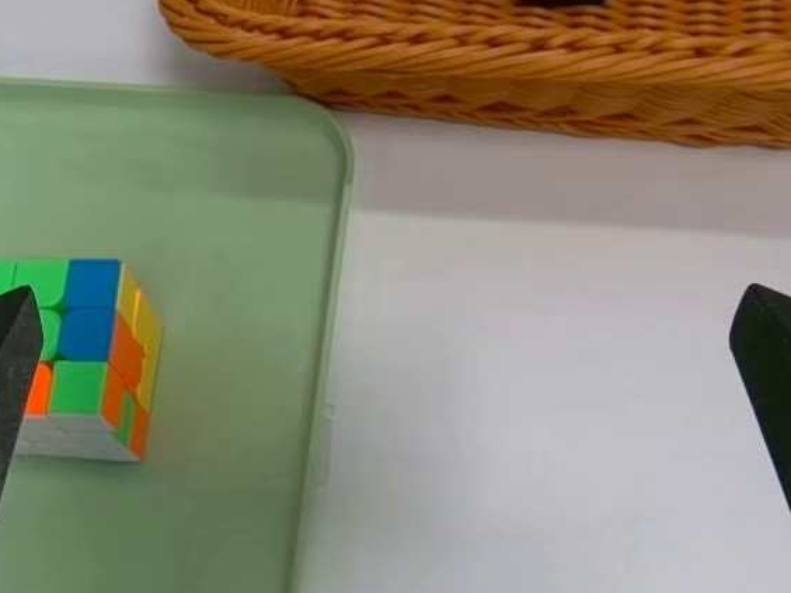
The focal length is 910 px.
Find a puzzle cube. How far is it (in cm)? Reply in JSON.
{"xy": [89, 414], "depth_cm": 29.0}
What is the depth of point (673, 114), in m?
0.342
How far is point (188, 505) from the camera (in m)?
0.333
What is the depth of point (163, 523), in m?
0.332
